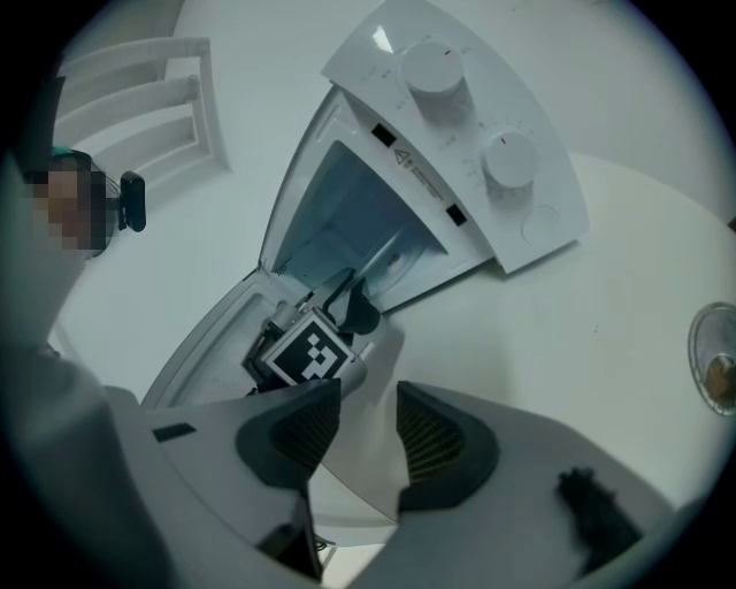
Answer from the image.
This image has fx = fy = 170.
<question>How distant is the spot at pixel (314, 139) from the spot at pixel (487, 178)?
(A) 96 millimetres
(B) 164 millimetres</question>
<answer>(B)</answer>
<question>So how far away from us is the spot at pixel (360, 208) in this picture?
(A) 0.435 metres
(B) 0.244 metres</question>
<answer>(A)</answer>
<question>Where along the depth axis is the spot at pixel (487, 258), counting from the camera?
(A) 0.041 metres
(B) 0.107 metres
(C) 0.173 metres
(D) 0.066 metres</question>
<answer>(C)</answer>
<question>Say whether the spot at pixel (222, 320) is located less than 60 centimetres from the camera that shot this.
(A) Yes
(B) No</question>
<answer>(A)</answer>
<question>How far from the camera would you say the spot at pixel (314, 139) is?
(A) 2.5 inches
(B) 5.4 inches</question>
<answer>(B)</answer>
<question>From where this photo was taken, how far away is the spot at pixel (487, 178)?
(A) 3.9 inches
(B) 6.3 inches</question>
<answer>(A)</answer>
